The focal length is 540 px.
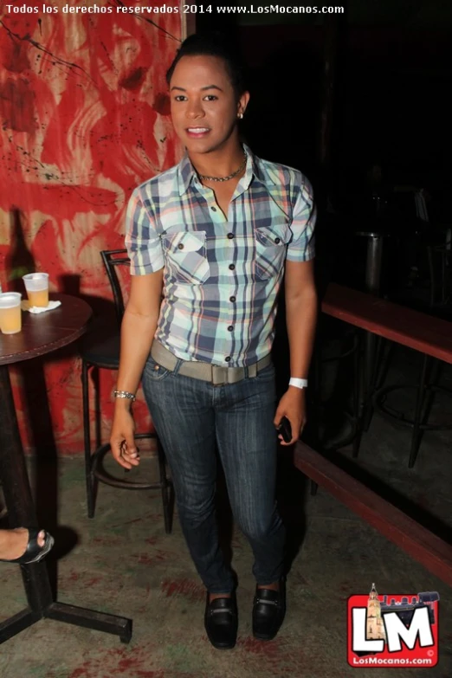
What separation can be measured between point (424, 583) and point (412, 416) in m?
1.62

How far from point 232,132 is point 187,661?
1.81 m

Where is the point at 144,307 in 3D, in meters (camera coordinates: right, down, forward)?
(-0.25, -0.10, 1.66)

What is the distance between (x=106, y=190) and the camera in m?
2.74

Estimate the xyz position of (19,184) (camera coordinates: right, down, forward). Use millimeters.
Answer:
(-1022, -767, 2691)

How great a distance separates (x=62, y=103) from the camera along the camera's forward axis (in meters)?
2.59

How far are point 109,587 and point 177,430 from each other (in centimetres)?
102

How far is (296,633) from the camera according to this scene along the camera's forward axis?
207cm

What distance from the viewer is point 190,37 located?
1.50 m

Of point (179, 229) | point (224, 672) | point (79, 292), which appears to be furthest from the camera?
point (79, 292)

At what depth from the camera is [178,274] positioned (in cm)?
158

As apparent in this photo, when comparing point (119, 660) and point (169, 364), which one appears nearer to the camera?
point (169, 364)

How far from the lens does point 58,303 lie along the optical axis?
7.24 ft

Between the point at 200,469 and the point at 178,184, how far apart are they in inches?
36.0

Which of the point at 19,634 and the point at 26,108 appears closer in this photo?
the point at 19,634

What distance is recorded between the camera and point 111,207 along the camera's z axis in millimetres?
2770

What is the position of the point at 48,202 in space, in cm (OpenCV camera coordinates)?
(-90, -69, 274)

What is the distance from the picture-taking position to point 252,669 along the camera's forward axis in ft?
6.33

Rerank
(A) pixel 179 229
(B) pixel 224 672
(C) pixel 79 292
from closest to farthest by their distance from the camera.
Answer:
(A) pixel 179 229
(B) pixel 224 672
(C) pixel 79 292

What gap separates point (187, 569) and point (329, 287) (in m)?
1.42

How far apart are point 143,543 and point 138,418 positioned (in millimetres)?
784

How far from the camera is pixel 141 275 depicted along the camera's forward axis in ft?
5.29

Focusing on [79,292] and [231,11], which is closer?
[79,292]
